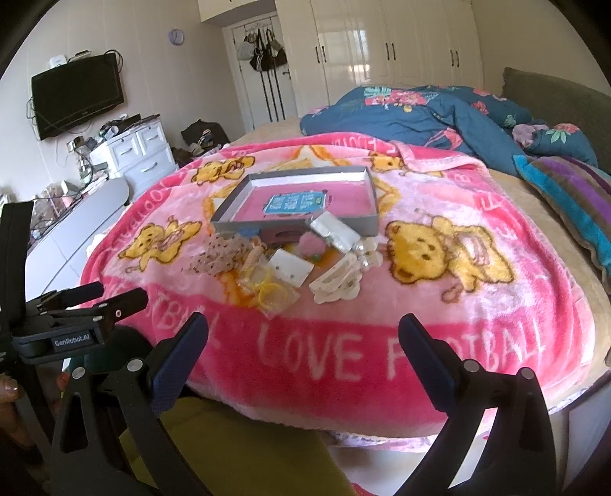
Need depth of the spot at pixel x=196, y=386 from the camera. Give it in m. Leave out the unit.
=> 0.250
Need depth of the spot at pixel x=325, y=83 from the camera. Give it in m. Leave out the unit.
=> 2.224
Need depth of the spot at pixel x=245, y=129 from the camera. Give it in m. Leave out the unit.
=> 3.320
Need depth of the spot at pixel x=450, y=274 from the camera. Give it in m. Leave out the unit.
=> 0.269
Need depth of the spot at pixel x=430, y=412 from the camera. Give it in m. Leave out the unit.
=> 0.172
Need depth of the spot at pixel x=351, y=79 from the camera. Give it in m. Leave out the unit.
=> 2.138
